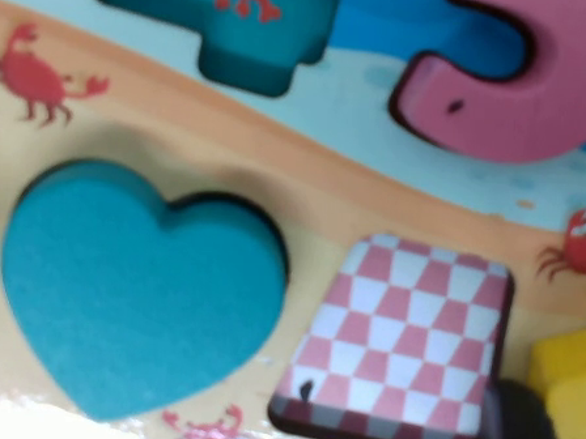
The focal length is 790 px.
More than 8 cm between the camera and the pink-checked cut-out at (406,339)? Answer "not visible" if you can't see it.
Yes
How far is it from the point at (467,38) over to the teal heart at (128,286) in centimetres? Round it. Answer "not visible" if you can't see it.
5
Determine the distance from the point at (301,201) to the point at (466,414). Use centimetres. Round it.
4
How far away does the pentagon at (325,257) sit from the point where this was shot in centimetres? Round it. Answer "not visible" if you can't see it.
not visible
